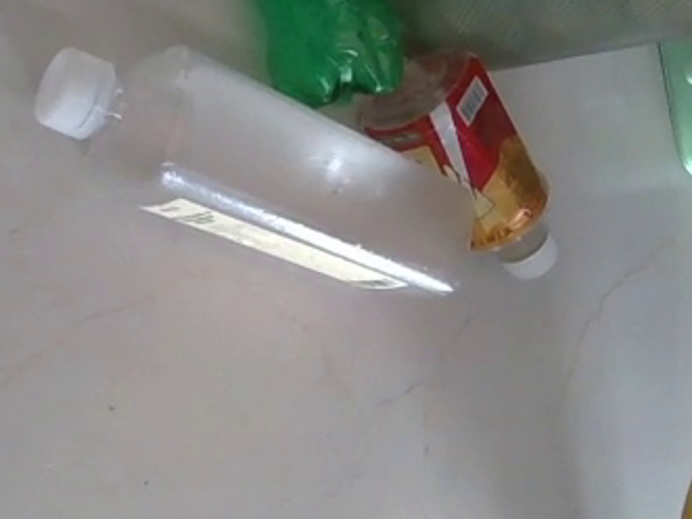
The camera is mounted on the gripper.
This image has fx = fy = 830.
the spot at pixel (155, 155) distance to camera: 289mm.
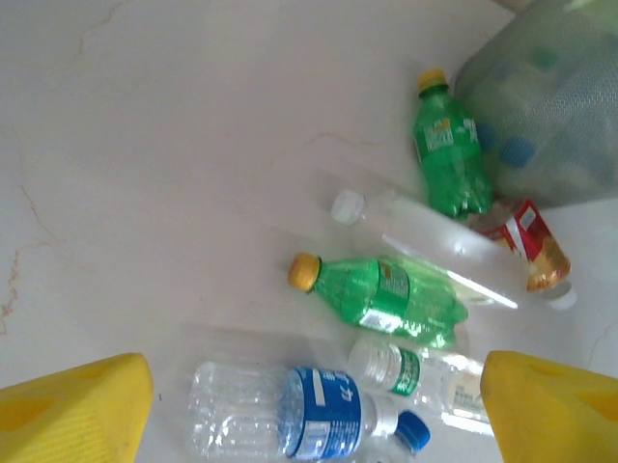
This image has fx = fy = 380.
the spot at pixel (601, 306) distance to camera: 486mm.
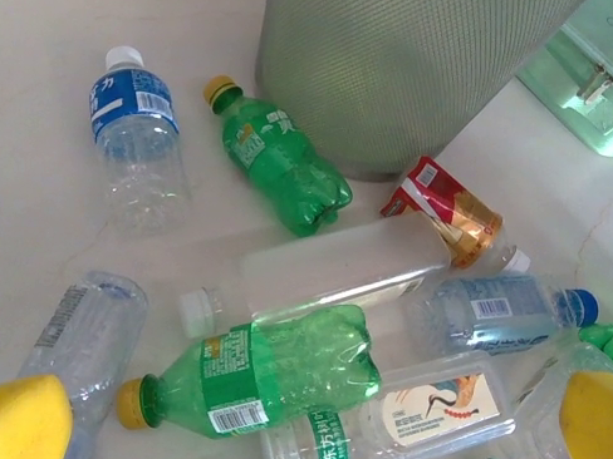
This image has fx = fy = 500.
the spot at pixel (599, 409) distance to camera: 83mm.
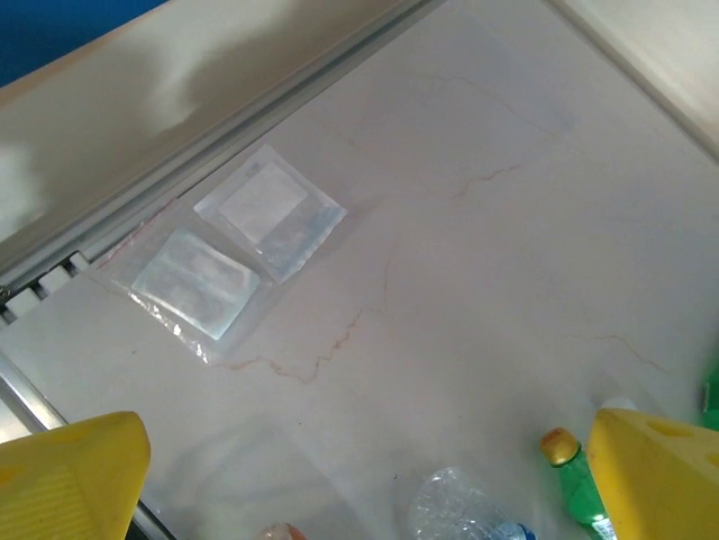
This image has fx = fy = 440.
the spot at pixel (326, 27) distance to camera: 494mm.
